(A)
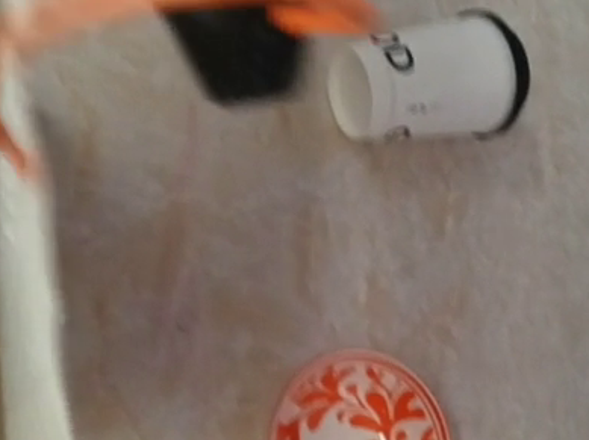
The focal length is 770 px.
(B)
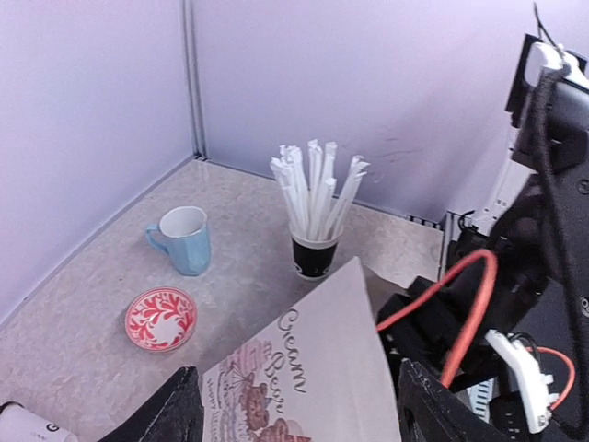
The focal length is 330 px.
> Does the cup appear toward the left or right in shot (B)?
Left.
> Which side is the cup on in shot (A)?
Right.
